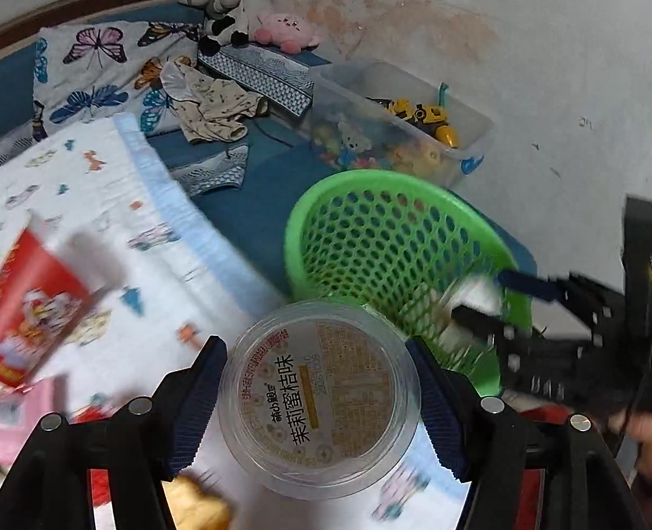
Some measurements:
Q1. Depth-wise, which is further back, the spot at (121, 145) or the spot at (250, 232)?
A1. The spot at (250, 232).

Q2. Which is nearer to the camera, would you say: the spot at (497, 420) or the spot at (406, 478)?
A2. The spot at (497, 420).

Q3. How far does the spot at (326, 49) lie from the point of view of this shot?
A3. 952 mm.

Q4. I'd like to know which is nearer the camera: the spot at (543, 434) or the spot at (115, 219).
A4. The spot at (543, 434).

